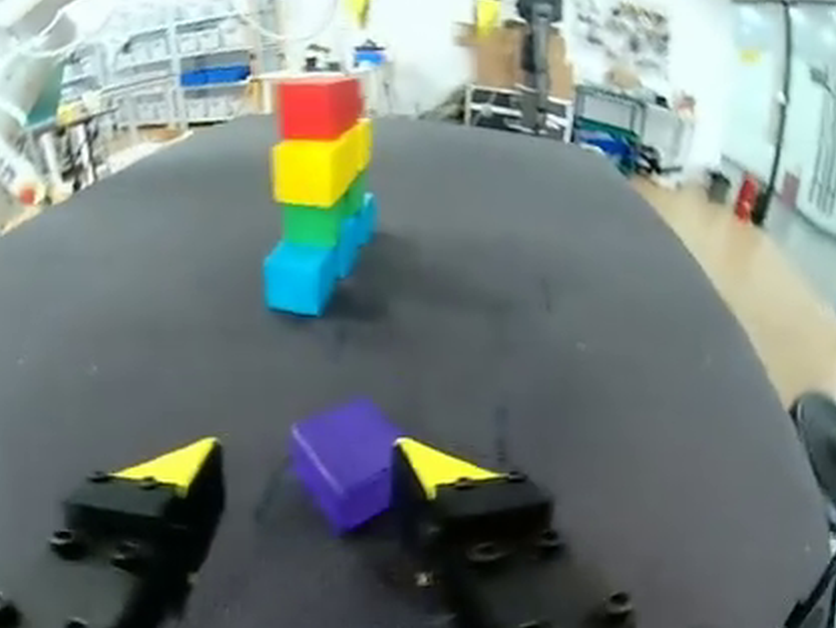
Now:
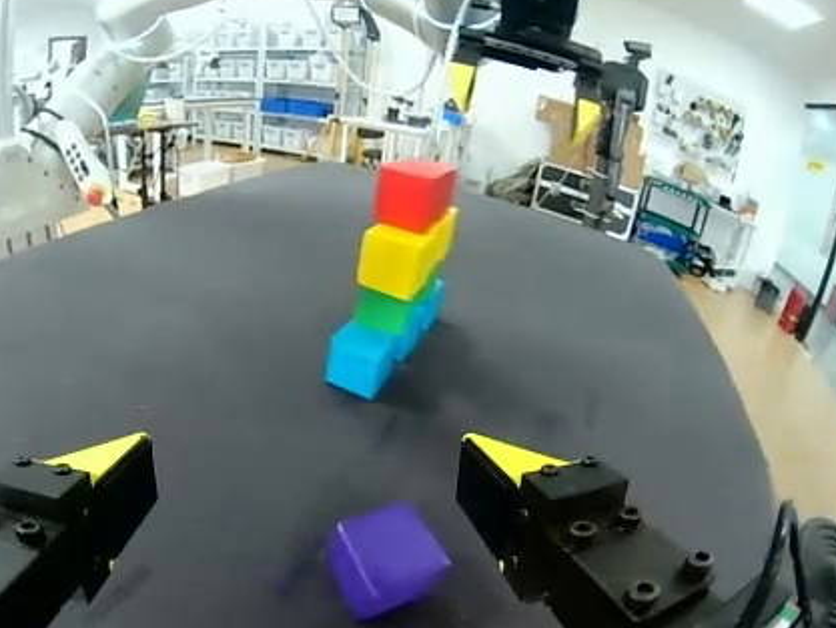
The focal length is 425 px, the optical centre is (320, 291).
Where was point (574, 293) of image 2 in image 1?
[512, 191]
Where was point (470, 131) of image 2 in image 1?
[392, 68]
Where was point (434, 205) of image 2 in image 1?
[339, 112]
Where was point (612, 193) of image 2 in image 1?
[543, 105]
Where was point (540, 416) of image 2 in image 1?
[494, 304]
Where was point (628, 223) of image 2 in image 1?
[565, 133]
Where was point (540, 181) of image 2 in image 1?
[470, 105]
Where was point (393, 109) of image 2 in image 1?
[311, 58]
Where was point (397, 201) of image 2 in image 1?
[301, 113]
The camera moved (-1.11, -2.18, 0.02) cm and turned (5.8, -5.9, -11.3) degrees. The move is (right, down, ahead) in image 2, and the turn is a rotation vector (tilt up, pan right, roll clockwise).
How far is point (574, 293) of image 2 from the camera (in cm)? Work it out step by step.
Match in image 1: (512, 191)
Lens distortion: too large to triangulate
Estimated depth ≈ 38.3 cm
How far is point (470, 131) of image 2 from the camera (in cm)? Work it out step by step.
Match in image 1: (392, 68)
Lens distortion: too large to triangulate
Estimated depth ≈ 383.6 cm
